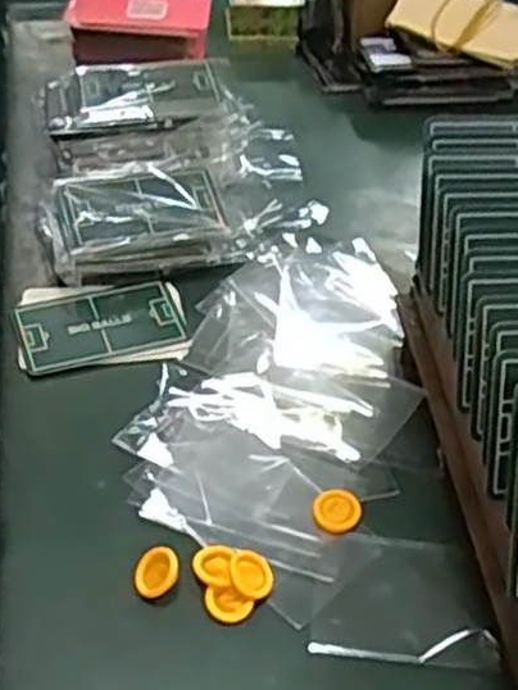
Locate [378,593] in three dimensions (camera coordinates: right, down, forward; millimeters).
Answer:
(49, 102, 358)

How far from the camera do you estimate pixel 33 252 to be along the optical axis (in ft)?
1.678

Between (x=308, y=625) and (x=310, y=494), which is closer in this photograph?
(x=308, y=625)

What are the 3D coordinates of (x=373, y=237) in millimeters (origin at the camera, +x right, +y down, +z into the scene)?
(70, -65, 556)

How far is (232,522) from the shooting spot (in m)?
0.380

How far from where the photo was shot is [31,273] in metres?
0.498

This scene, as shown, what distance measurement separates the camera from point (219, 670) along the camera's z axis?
33.2 centimetres

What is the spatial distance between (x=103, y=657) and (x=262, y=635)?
0.063m

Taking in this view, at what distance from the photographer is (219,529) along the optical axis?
0.378 m

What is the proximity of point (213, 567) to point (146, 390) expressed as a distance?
0.358 feet

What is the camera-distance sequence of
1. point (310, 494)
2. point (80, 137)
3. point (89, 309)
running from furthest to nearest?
point (80, 137)
point (89, 309)
point (310, 494)

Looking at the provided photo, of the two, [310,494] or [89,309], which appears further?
[89,309]

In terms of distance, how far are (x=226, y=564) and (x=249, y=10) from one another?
0.492 m

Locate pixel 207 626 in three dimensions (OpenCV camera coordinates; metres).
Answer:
(-0.021, 0.111, 0.343)

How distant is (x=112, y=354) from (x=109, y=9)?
300 millimetres

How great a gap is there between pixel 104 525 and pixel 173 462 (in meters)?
0.042

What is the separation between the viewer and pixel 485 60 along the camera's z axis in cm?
64.0

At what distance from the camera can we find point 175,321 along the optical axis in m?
0.475

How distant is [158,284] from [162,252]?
0.017m

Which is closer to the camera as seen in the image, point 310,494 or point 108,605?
point 108,605

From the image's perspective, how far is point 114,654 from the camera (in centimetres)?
33.4

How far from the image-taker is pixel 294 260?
1.673ft

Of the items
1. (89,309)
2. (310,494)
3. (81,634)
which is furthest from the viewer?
(89,309)
